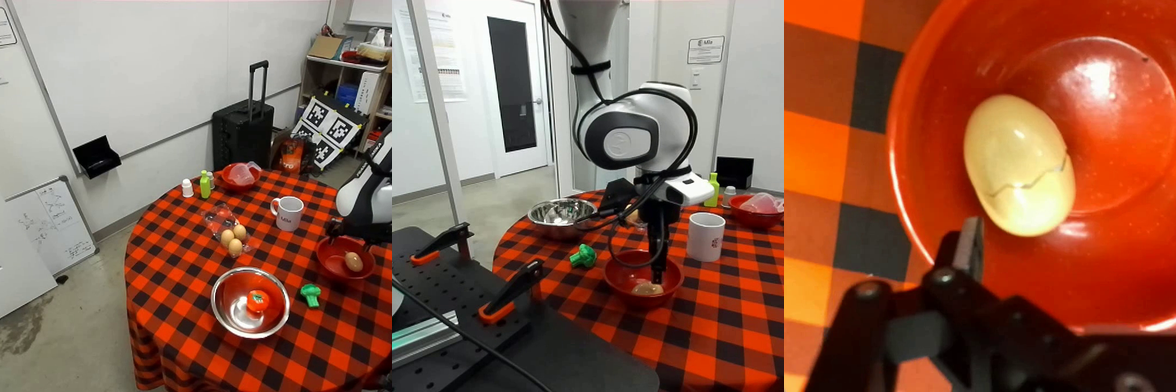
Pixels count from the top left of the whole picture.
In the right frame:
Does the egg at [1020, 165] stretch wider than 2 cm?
Yes
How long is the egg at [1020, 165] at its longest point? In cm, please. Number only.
6.2
